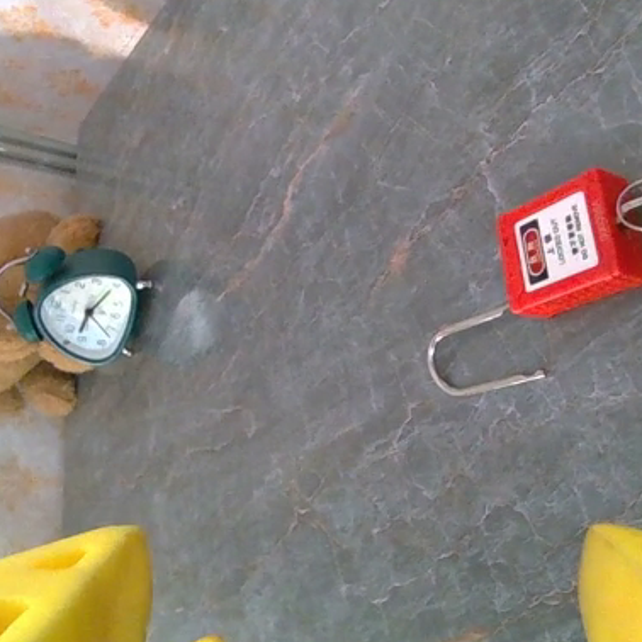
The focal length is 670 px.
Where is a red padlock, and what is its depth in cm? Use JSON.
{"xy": [573, 250], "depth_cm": 22.2}
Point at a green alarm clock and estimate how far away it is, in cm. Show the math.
Position in the image: (82, 313)
Endpoints: (63, 351), (95, 249)
Apparent size = sqrt((95 - 63)**2 + (351 - 249)**2) = 107 px
Actual size ~ 8.7 cm
Distance = focal length * actual size / apparent size = 670 * 8.7 / 107 = 54.5 cm
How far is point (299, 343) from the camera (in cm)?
38.0
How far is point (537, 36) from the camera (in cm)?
26.9
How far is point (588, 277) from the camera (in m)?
0.216
